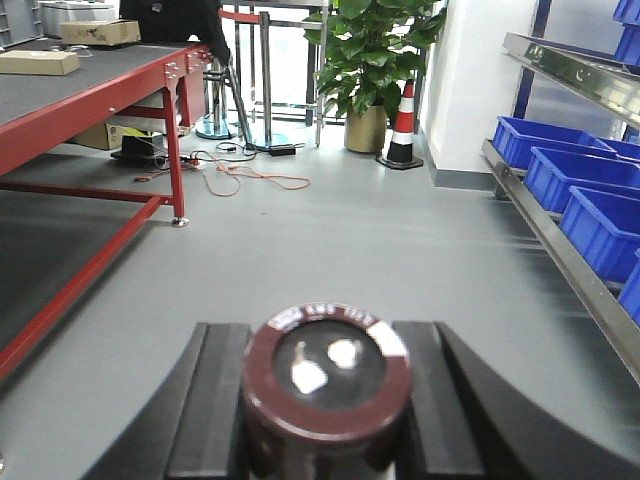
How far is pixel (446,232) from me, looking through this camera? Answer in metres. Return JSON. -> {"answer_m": 2.35}
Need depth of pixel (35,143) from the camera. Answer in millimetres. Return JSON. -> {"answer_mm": 1284}
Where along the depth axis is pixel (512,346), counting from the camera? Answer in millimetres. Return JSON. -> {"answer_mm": 1700}
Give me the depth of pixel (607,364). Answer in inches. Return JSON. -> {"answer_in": 65}
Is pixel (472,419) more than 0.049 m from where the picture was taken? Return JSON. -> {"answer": true}
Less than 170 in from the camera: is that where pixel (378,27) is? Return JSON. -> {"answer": true}
